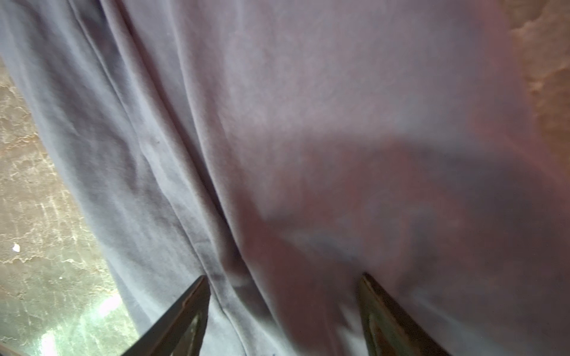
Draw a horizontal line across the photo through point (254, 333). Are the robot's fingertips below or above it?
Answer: Above.
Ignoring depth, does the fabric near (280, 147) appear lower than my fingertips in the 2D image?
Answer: No.
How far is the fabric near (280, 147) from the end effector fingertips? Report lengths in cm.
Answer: About 6.3 centimeters.
